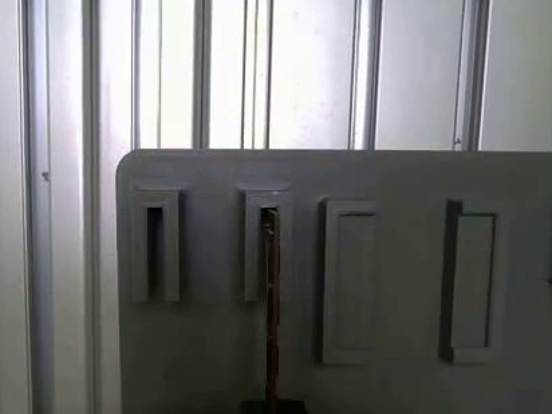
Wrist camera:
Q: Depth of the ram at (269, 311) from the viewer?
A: 17.5 centimeters
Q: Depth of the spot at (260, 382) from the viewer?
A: 18.6 centimeters
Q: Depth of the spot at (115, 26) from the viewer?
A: 18.9 centimeters
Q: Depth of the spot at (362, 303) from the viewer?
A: 18.7 centimeters
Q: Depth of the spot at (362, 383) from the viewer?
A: 19.5 centimeters
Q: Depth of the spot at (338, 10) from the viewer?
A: 19.7 centimeters
